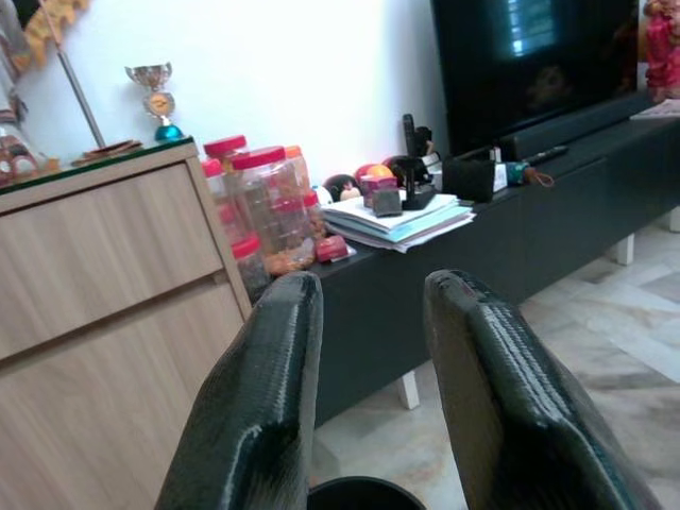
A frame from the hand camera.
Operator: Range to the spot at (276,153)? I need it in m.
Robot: The camera is 0.855 m from the spot at (276,153).
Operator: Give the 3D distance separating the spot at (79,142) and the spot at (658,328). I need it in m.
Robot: Roughly 1.622 m in a straight line.
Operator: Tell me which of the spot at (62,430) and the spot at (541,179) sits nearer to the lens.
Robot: The spot at (62,430) is nearer the lens.
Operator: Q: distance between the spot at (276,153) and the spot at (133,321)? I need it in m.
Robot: Close to 0.440 m.
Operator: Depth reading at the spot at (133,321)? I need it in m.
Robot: Approximately 0.547 m.
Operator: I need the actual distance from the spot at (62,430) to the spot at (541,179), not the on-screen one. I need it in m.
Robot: That's roughly 1.092 m.
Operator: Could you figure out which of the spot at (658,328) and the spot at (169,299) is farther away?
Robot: The spot at (658,328) is farther.
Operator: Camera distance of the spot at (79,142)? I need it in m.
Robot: Estimated at 0.925 m.
